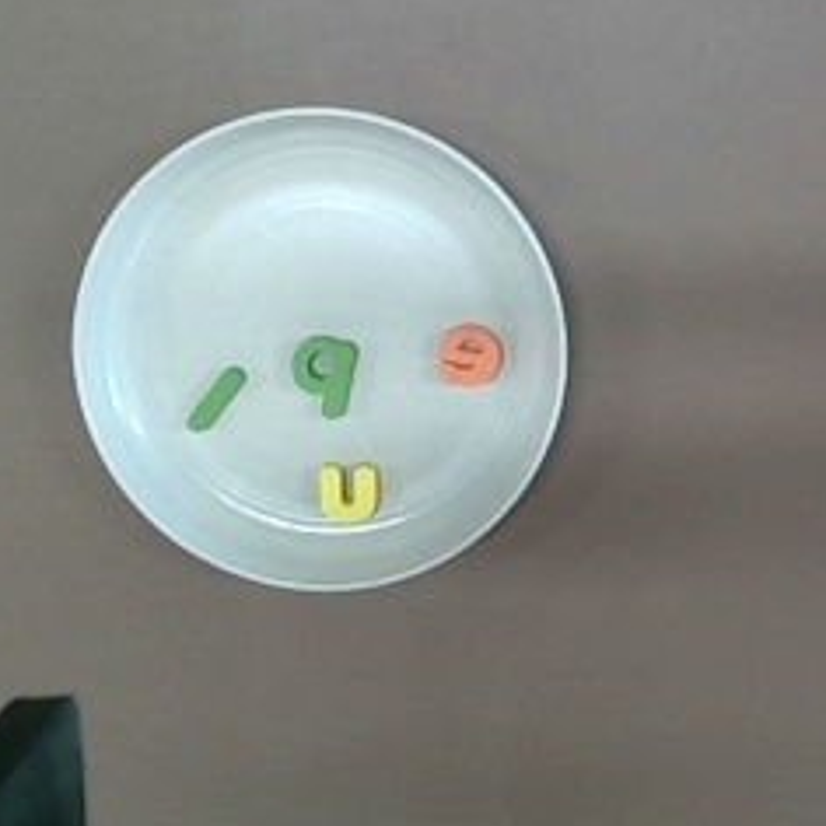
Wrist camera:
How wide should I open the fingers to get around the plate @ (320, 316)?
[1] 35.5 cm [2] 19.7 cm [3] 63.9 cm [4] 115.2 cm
2
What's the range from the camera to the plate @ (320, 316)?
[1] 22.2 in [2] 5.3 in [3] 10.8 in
1
